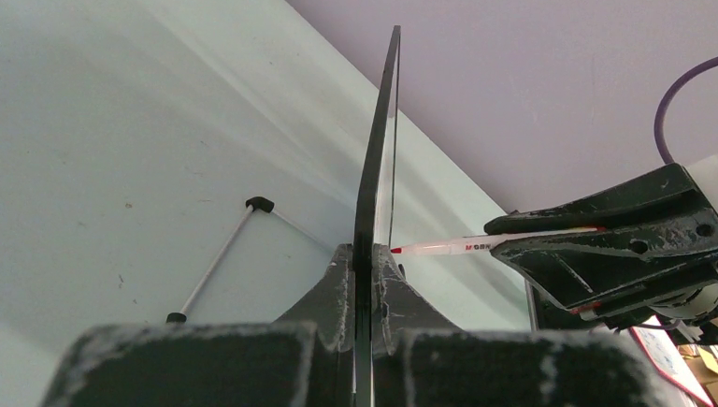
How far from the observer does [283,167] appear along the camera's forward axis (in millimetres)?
423

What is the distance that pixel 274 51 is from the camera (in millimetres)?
583

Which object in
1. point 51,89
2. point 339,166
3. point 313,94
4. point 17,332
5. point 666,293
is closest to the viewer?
point 17,332

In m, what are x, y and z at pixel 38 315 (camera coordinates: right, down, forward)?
(-0.163, 0.057, 0.209)

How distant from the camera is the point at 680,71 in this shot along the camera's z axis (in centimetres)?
66.5

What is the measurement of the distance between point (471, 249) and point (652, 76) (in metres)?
0.679

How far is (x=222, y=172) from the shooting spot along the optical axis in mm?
359

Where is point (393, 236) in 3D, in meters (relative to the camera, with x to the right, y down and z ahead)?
(0.041, 0.039, 0.480)

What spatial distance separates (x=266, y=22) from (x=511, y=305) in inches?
22.21

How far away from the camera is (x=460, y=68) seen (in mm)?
762

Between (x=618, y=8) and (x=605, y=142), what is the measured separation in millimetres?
235

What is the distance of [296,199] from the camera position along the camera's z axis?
40.4 cm

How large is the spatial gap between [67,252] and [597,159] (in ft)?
2.760

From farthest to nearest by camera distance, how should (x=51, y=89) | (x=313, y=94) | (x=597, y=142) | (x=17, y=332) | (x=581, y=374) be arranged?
(x=597, y=142)
(x=313, y=94)
(x=51, y=89)
(x=17, y=332)
(x=581, y=374)

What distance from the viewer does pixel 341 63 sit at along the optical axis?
743mm

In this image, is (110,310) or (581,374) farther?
(110,310)

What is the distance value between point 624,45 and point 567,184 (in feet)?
0.898

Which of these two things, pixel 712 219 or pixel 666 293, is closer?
pixel 712 219

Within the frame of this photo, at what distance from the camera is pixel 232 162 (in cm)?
37.7

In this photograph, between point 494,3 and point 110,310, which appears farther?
point 494,3

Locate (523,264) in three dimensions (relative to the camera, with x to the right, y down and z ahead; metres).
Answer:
(0.098, 0.036, 0.238)

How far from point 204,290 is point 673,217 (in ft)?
0.966

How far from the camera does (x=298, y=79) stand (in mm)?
576
